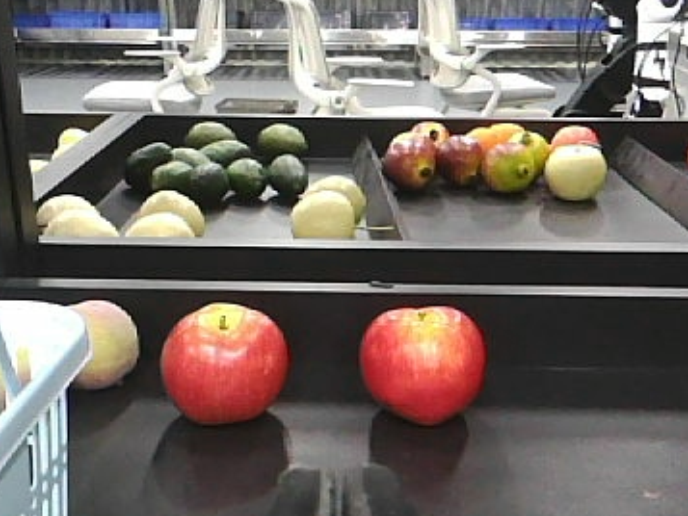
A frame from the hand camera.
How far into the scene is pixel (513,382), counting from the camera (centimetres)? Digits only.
81.2
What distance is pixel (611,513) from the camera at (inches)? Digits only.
24.5
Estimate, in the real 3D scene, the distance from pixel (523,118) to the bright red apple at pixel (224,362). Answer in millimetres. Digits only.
1031
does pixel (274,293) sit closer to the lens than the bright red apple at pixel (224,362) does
No
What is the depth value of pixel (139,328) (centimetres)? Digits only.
83.2
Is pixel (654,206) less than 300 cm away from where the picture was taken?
Yes
